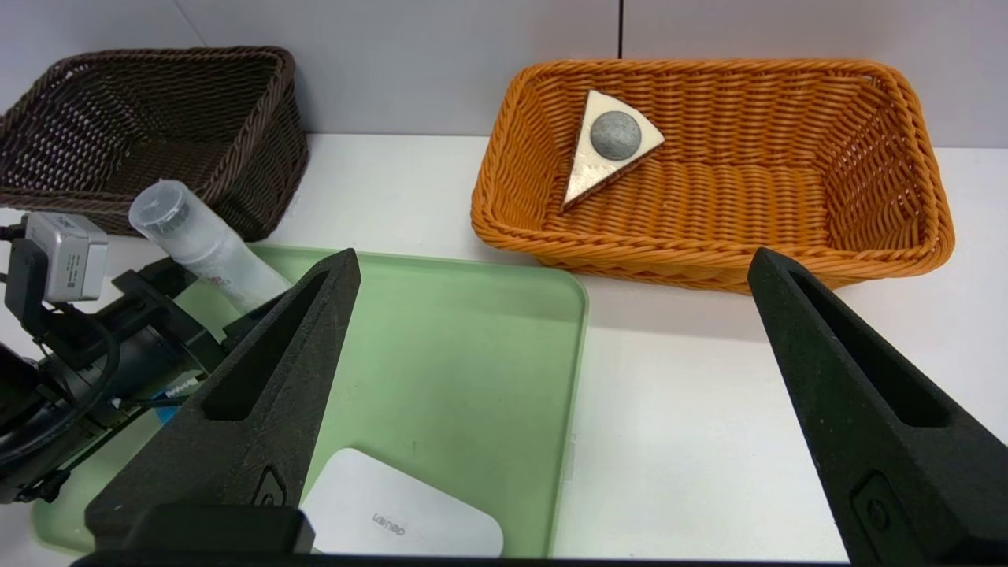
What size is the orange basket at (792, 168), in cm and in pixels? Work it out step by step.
Actual size ≈ 29.6 cm
Opposite edges: (479, 177), (938, 175)
Size in pixels = sqrt((938 - 479)^2 + (177 - 175)^2) = 459 px
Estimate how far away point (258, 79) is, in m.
0.505
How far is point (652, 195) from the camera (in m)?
0.441
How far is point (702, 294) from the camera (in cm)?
39.8
